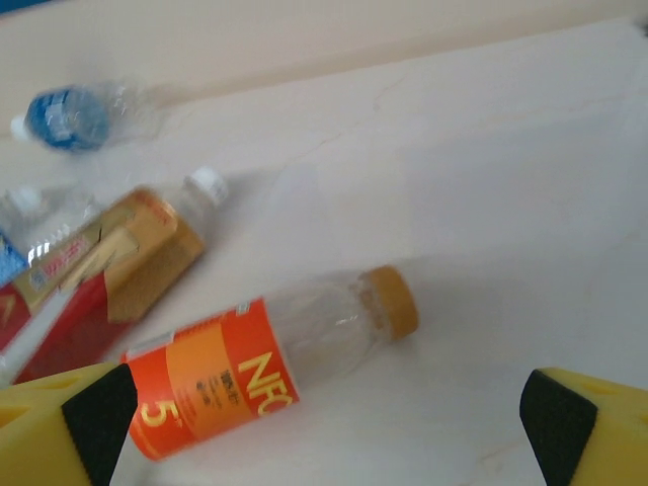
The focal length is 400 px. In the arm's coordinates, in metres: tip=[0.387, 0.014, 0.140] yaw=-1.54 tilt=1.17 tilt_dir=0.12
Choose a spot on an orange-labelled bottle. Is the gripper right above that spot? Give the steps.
Orange-labelled bottle: at (263, 370)
Going straight down, the gripper lands at: (381, 479)
Gap right in the image ≈ -0.046 m
Gap up in the image ≈ 0.038 m
Image right, in the arm's axes = (cos(yaw), sin(yaw)) = (cos(-1.54), sin(-1.54)) = (0.031, -1.000)
Image up, in the arm's axes = (-sin(yaw), cos(yaw)) = (1.000, 0.031)
Move = gap right × image right + gap up × image up = -0.046 × (0.031, -1.000) + 0.038 × (1.000, 0.031) = (0.037, 0.047) m
Target = tip + move = (0.387, 0.014) + (0.037, 0.047) = (0.424, 0.061) m
Length of the move = √(0.037² + 0.047²) = 0.060 m
Lined up (within 0.02 m)? 0.060 ≥ 0.02, so no
